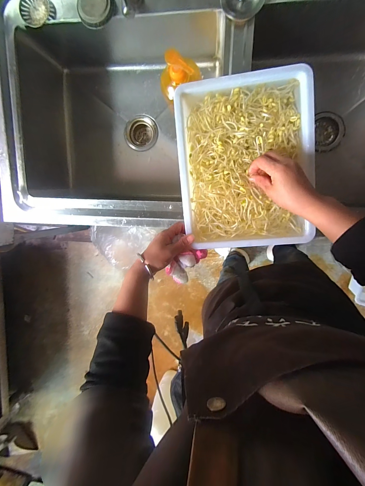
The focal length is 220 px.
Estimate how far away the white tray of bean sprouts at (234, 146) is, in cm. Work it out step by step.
Edge pixels: (247, 72), (247, 246)
Physical span ~ 33.3 cm
Span in pixels = 246 - 72 = 174 px
Depth = focal length * physical span / span in pixels = 220 * 33.3 / 174 = 42.1 cm
